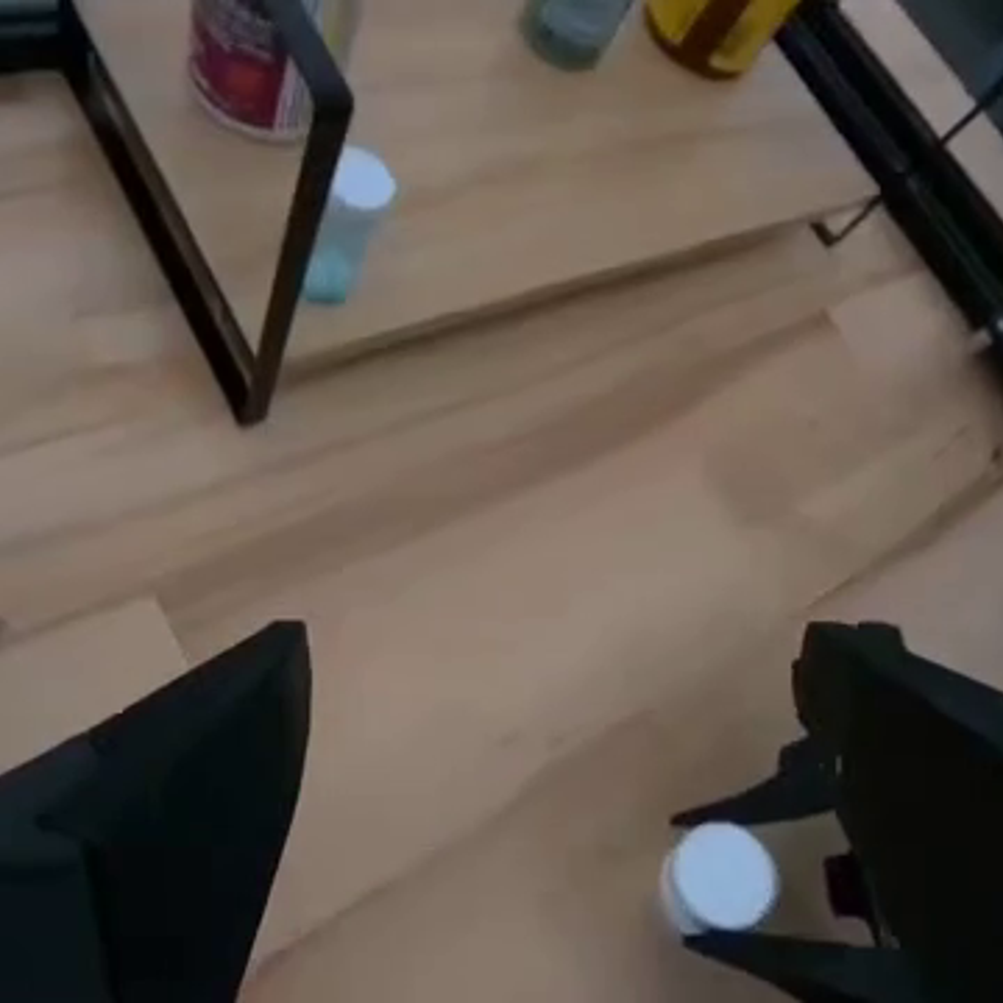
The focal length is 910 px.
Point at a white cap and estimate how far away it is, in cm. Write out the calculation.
Location: (722, 867)
Opposite edges: (724, 826), (724, 929)
Size in pixels = 929 - 826 = 103 px
True size ≈ 3.3 cm
Distance = focal length · true size / size in pixels = 910 · 3.3 / 103 = 29.2 cm
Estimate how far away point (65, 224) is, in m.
0.383
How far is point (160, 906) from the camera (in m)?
0.068
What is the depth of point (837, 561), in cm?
46.9
